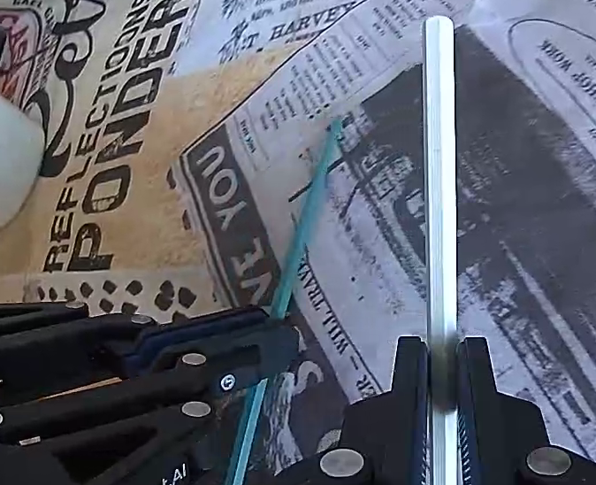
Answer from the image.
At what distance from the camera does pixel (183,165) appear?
approximately 259 millimeters
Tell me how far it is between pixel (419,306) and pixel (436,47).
approximately 85 millimeters
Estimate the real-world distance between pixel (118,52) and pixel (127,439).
approximately 302 millimeters
